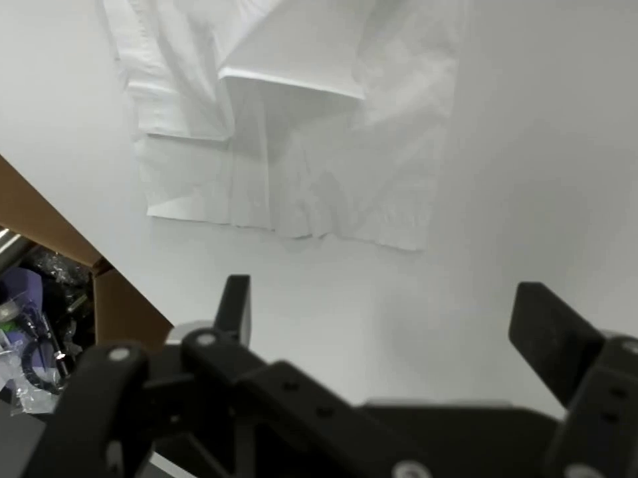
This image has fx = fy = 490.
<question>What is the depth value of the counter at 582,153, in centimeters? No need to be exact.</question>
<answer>It's about 25 cm away.</answer>
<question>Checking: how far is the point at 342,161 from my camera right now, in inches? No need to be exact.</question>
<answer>About 12 in from the camera.</answer>
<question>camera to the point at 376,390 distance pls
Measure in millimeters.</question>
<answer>Its depth is about 389 mm.</answer>
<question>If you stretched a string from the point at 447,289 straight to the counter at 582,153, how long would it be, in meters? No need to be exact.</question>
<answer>Close to 0.11 m.</answer>
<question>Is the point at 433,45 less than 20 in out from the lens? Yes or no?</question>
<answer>yes</answer>
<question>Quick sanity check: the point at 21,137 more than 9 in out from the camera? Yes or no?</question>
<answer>yes</answer>
